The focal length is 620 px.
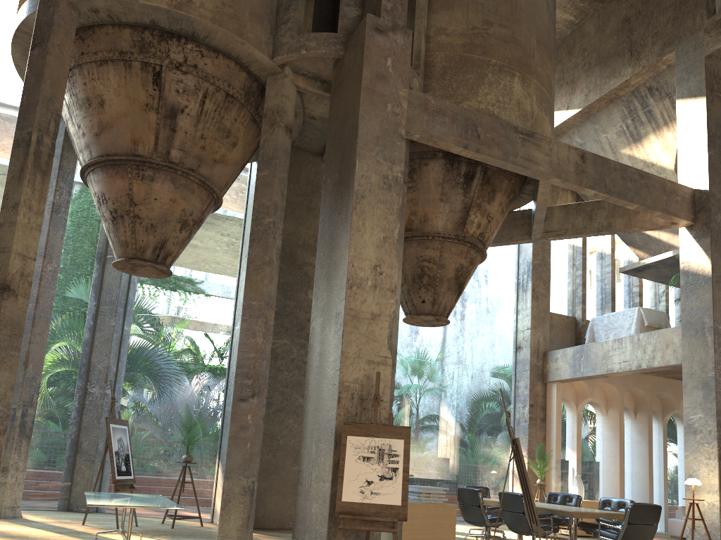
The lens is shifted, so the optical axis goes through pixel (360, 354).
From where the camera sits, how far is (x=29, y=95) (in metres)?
7.13

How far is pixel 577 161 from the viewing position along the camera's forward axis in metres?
9.83

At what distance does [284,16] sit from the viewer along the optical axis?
27.2 ft

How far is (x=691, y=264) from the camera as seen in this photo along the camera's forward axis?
35.5ft

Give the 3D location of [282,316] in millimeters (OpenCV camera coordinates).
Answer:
(-1284, -620, 10213)

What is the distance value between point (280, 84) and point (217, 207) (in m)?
2.11

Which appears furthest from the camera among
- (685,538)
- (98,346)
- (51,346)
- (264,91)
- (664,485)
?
(51,346)

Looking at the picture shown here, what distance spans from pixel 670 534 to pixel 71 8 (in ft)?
48.9

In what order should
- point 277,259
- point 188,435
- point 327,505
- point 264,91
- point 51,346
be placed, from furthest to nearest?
1. point 51,346
2. point 188,435
3. point 264,91
4. point 277,259
5. point 327,505

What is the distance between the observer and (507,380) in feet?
187

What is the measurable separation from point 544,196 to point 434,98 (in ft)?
8.70

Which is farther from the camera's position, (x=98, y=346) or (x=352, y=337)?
(x=98, y=346)

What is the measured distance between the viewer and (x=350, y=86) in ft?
25.0

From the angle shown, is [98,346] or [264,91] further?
[98,346]

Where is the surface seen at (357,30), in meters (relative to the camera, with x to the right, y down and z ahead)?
(-0.04, -4.02, 7.70)

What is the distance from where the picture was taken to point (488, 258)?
196 ft

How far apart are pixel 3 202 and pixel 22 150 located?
2.08 ft

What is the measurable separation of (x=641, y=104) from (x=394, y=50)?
8.05 m

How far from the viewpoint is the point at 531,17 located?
1002cm

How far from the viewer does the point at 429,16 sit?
31.4ft

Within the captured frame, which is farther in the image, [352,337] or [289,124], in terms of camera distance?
[289,124]

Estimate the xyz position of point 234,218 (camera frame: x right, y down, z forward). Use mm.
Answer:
(-9649, -10339, 47241)

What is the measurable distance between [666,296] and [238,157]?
1243cm
